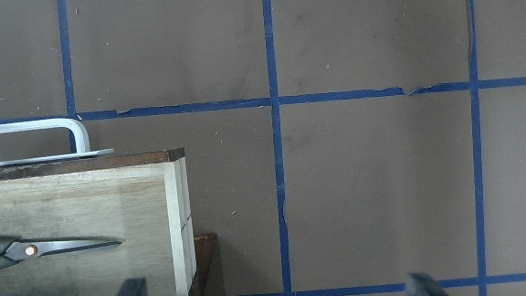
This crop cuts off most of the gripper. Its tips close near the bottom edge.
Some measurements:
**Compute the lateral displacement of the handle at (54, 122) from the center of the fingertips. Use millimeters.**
left by 237 mm

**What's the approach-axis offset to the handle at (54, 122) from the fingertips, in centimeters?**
34.5 cm

